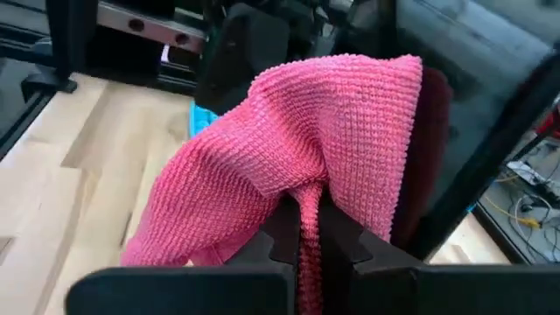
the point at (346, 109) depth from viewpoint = 81 mm
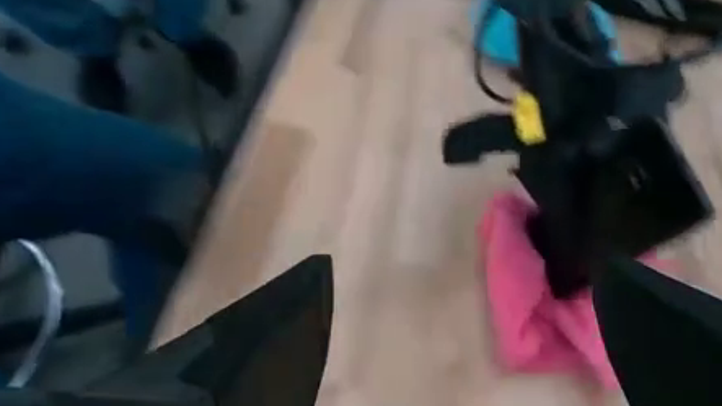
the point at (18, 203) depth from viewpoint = 622 mm
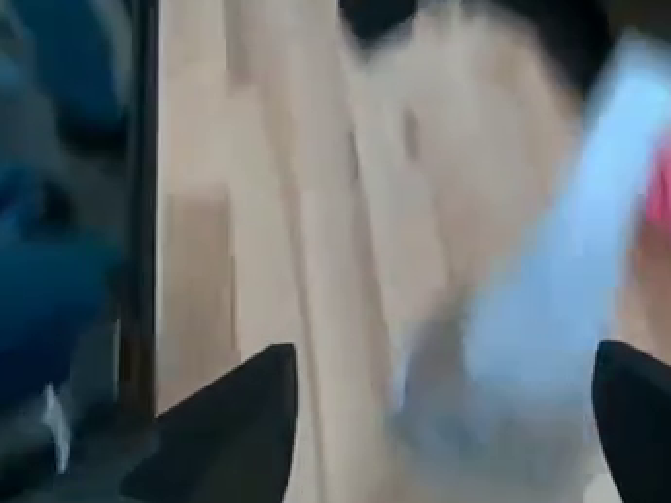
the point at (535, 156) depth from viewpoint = 429 mm
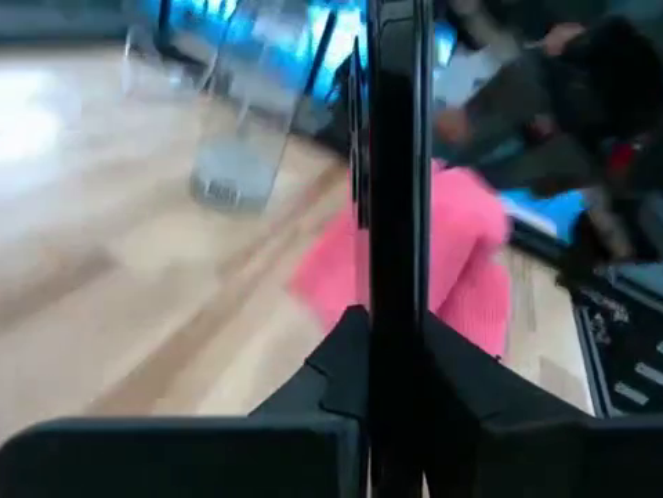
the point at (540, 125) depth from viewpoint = 216 mm
